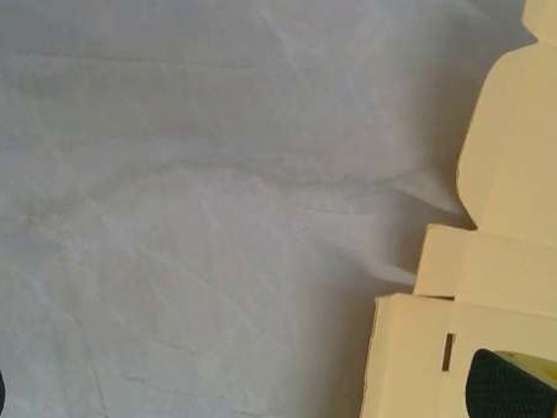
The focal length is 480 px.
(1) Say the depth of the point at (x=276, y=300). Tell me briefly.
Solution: I'd say 22.3 centimetres.
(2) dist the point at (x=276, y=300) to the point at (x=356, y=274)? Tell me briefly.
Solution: The distance is about 4.7 centimetres.
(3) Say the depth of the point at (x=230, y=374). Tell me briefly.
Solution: I'd estimate 21.0 centimetres.
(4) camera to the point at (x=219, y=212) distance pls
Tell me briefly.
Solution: Somewhere near 21.1 centimetres.
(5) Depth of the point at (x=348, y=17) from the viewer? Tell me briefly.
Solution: 25.0 centimetres.
